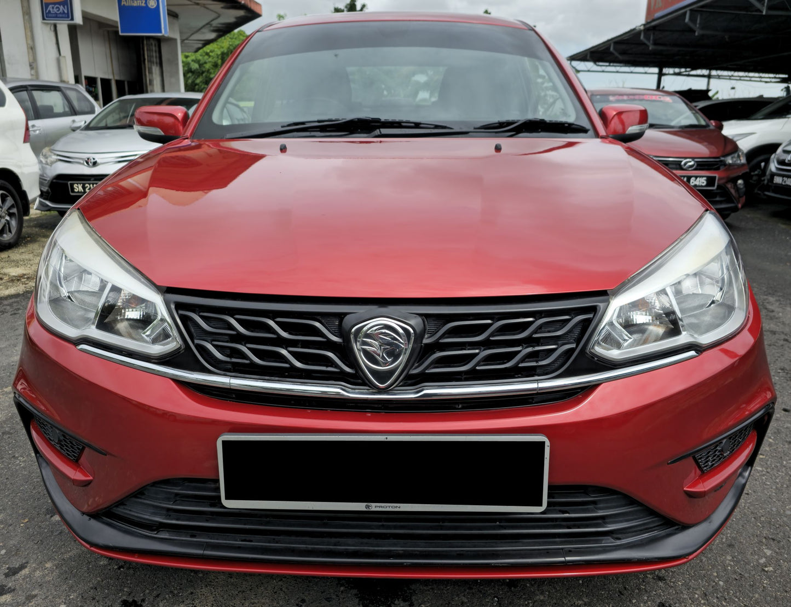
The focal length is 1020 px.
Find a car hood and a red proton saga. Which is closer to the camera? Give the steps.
Car hood: at (392, 218), depth ≈ 216.9 cm
Red proton saga: at (396, 323), depth ≈ 194.9 cm
Comparison: 194.9 < 216.9
Answer: red proton saga
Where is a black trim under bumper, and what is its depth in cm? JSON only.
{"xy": [186, 548], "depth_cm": 200.4}
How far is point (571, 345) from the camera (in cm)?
199.4
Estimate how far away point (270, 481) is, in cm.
196.8
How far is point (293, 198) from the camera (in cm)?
227.7
